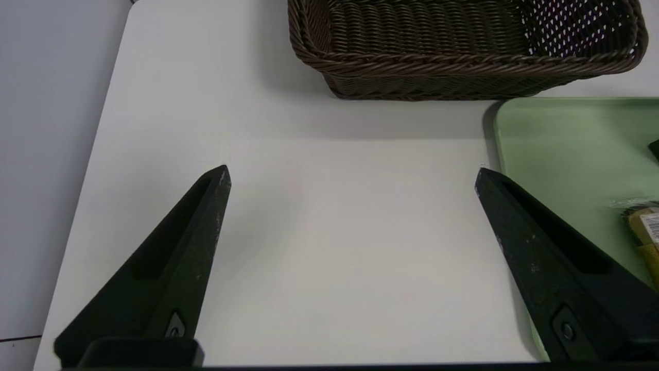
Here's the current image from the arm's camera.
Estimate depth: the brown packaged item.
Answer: I'd estimate 11.5 inches.
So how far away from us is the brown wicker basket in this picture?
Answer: The depth is 15.1 inches.
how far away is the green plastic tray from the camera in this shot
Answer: About 13.5 inches.
